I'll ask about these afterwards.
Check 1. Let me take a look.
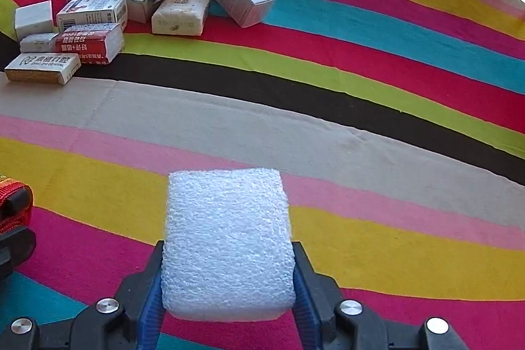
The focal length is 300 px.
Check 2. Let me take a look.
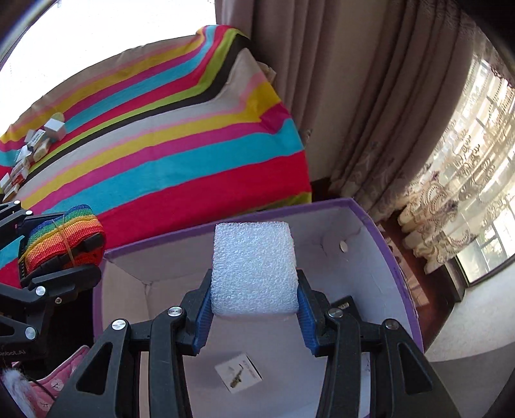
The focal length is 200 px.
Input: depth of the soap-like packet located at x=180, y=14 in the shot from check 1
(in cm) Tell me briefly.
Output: Around 26.6 centimetres.
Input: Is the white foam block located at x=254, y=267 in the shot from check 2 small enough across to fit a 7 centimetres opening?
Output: Yes
